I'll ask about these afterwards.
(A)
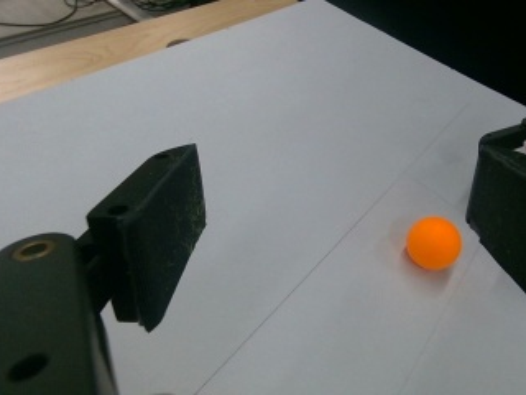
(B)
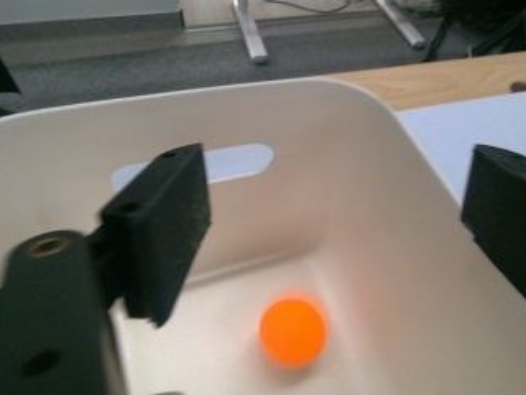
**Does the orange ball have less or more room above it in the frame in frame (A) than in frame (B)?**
Less.

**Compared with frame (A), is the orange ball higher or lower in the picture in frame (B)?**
Lower.

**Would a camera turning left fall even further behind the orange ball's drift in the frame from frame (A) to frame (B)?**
No.

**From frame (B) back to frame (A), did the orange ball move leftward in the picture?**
No.

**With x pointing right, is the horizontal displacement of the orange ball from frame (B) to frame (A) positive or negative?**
Positive.

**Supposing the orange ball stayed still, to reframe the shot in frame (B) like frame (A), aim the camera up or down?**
Down.

